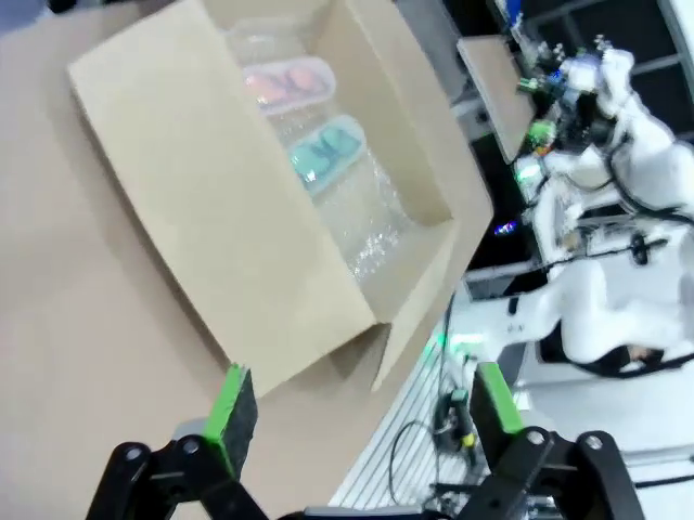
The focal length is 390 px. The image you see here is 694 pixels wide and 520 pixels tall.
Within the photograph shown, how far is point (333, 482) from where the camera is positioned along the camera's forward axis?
1.350 ft

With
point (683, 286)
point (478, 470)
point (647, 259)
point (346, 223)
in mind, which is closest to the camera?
point (346, 223)

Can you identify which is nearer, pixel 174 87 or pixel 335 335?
pixel 174 87

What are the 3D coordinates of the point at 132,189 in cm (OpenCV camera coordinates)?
(-16.9, -6.1, 27.5)

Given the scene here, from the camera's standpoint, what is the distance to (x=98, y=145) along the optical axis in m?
0.284

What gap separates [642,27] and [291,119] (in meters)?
4.642

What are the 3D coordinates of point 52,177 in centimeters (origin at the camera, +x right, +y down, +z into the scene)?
(-23.9, -7.2, 25.0)

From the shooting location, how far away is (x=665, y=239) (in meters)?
1.452

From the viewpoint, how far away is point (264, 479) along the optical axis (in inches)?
13.60

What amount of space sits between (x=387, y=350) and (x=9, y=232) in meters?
0.363

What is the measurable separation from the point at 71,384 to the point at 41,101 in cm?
23.8

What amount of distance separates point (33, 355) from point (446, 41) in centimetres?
391.5

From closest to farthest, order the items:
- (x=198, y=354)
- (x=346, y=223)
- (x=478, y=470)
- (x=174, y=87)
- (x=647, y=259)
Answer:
(x=174, y=87), (x=198, y=354), (x=346, y=223), (x=478, y=470), (x=647, y=259)

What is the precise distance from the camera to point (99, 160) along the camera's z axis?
0.930 ft

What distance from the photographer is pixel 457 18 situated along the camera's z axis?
326.6 cm

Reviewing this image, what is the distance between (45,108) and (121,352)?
22.1 cm

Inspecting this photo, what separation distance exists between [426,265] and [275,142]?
0.224m

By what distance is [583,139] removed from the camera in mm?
531

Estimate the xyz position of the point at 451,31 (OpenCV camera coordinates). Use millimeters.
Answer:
(1090, -2432, 3476)

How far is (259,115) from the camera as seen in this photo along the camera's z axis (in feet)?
0.979

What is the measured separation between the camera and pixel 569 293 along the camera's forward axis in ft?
2.616

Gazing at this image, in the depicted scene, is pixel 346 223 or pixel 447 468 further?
pixel 447 468

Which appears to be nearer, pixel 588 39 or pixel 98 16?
pixel 98 16
